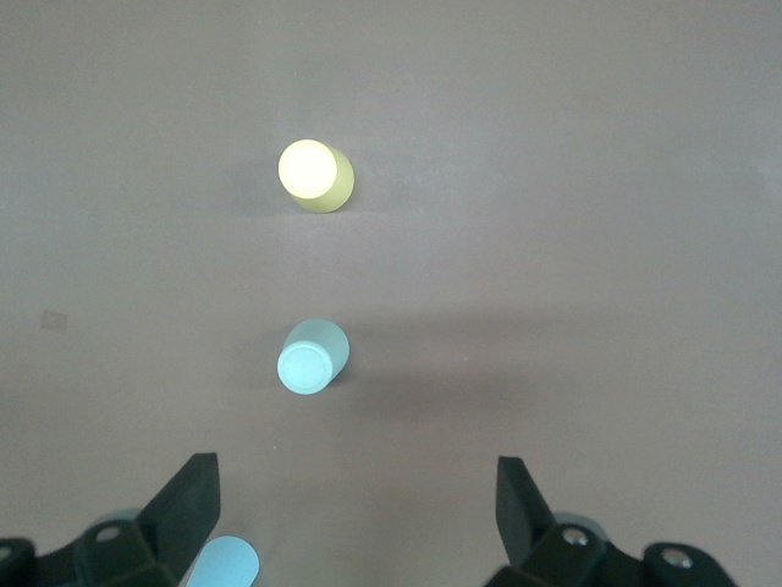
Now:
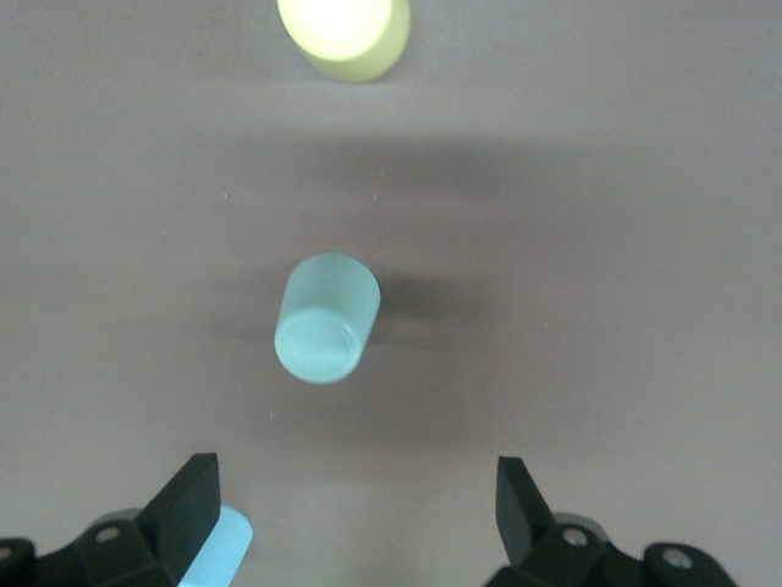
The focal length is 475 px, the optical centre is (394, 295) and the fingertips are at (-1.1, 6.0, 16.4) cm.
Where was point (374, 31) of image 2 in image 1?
[330, 180]
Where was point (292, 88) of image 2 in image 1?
[287, 218]
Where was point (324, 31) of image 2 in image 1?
[302, 183]
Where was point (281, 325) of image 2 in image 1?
[282, 355]
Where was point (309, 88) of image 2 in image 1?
[298, 218]
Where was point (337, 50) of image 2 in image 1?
[311, 193]
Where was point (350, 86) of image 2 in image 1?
[321, 215]
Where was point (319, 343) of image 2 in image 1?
[306, 365]
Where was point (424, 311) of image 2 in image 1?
[382, 355]
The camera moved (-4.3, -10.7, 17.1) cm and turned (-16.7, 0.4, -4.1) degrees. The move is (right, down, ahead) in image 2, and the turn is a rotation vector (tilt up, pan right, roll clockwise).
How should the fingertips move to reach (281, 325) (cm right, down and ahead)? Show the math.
In image 1: (282, 355)
Lens distortion: small
Corrected for the turn = (282, 355) rotated by (16.7, -0.4, 4.1) degrees = (278, 207)
Parallax in y = 207 - 325 = -118 px
Pixels from centre = 207 - 295 = -88 px
Depth = (focal length × move down - pixels from centre × move ahead) / parallax = (475 × (-10.7) - (-88) × 17.1) / (-118) = (-5082.5 - (-1504.8)) / (-118) = -3577.7 / (-118) = 30.3 cm
Right of the camera = (x - centre x) × depth / focal length = (281 - 394) × 30.3 / 475 = -7.2 cm
Down from the camera = (y - centre y) × depth / focal length = (325 - 295) × 30.3 / 475 = 1.9 cm
From the fingertips = (right, down, depth) - fingertips = (-7.2, 1.9, 30.3) - (-1.1, 6.0, 16.4) = (-6.1, -4.1, 13.9) cm
Would the fingertips close on that exact spot? no
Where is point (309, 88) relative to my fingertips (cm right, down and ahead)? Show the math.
In image 1: (298, 218)
Lens distortion: small
Corrected for the turn = (298, 218) rotated by (16.7, -0.4, 4.1) degrees = (296, 56)
Parallax in y = 56 - 88 = -32 px
Pixels from centre = 56 - 295 = -239 px
Depth = (focal length × move down - pixels from centre × move ahead) / parallax = (475 × (-10.7) - (-239) × 17.1) / (-32) = (-5082.5 - (-4086.9)) / (-32) = -995.6 / (-32) = 31.1 cm
Right of the camera = (x - centre x) × depth / focal length = (309 - 394) × 31.1 / 475 = -5.6 cm
Down from the camera = (y - centre y) × depth / focal length = (88 - 295) × 31.1 / 475 = -13.6 cm
From the fingertips = (right, down, depth) - fingertips = (-5.6, -13.6, 31.1) - (-1.1, 6.0, 16.4) = (-4.5, -19.6, 14.7) cm
Would the fingertips close on that exact spot? no
